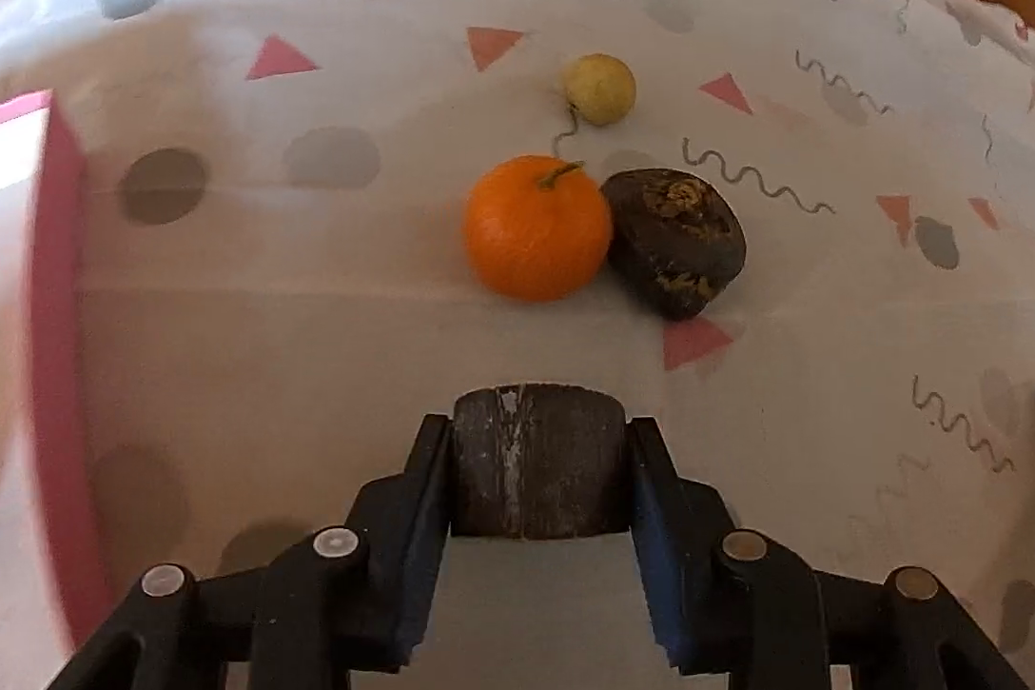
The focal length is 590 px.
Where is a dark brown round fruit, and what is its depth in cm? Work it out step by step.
Position in the image: (539, 463)
Opposite edges: (452, 464), (630, 459)
Size in pixels = √((630 - 452)² + (464 - 459)²) = 178 px
Physical size ≈ 3.1 cm
Depth = focal length · physical size / size in pixels = 590 · 3.1 / 178 = 10.3 cm
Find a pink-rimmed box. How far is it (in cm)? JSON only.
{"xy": [57, 302], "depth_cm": 11.1}
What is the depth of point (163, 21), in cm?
18.5
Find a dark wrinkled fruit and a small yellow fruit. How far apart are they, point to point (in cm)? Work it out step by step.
Dark wrinkled fruit: at (673, 240), depth ≈ 15.9 cm
Small yellow fruit: at (599, 88), depth ≈ 19.6 cm
Gap in the image plane ≈ 5.8 cm
Depth gap = 19.6 - 15.9 = 3.7 cm
Distance = √(gap in the image plane² + depth gap²) = √(5.8² + 3.7²) = 6.9 cm
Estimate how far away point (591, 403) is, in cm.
10.2
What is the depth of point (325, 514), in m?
0.121
